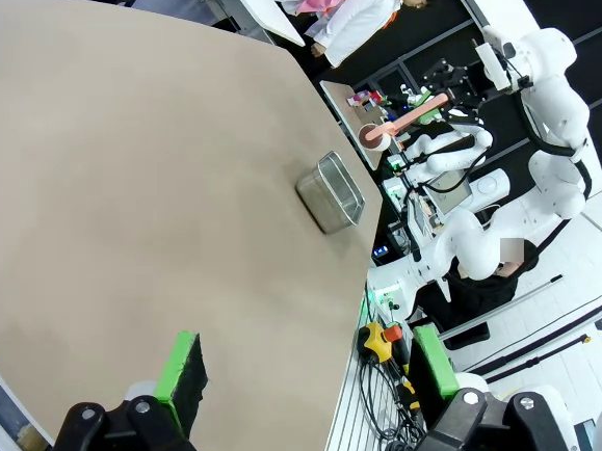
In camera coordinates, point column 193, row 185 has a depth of 0.399 meters.
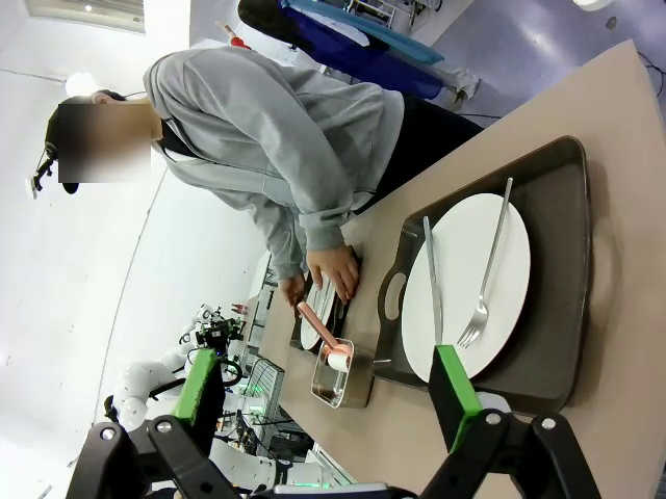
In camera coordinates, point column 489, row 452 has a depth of 0.083 meters.
